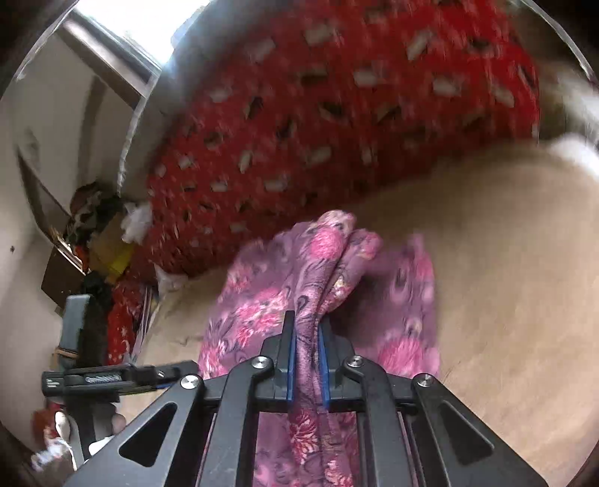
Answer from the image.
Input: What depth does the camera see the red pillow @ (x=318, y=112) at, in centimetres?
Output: About 25 cm
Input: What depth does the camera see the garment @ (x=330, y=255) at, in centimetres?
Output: About 13 cm
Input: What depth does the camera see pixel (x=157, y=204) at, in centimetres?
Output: About 47 cm
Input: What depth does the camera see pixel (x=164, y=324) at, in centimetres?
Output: About 51 cm
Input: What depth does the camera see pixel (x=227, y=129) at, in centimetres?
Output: About 30 cm
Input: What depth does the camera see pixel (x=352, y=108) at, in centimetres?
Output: About 24 cm
